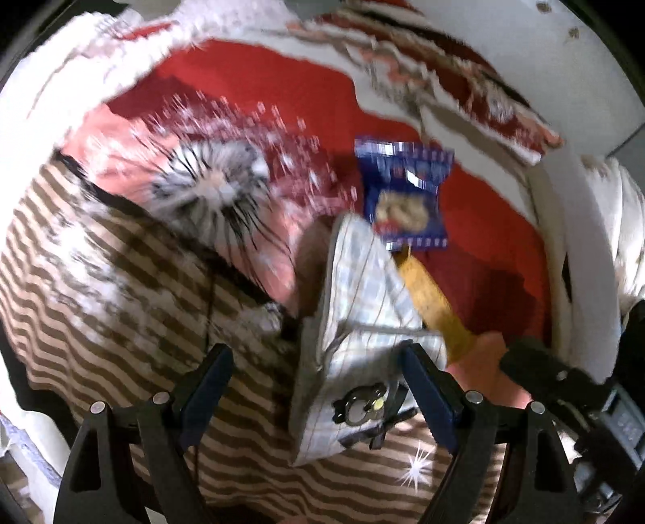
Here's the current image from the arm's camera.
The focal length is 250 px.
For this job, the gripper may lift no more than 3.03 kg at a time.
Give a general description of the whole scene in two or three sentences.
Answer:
A pile of rumpled fabrics, including brown-and-cream wavy stripes, red cloth and a pink piece with a flower print, fills most of the view. A small blue packet and a light checked cloth item lie on top of the pile. Black gripper parts reach in from the bottom of the photo.
Next, the distance between the blue snack packet at pixel [406, 198] and the checked cloth pouch at pixel [359, 319]. Use inches. Round it. Return JSON.
Answer:
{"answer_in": 4}
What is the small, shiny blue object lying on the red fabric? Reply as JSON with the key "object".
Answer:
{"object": "snack packet"}
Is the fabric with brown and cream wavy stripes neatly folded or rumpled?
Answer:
Rumpled
Does the checked cloth pouch at pixel [359, 319] appear closer to the camera than point [281, 322] in this picture? Return JSON.
Answer:
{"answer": true}
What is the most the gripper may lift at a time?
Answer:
3.03 kg
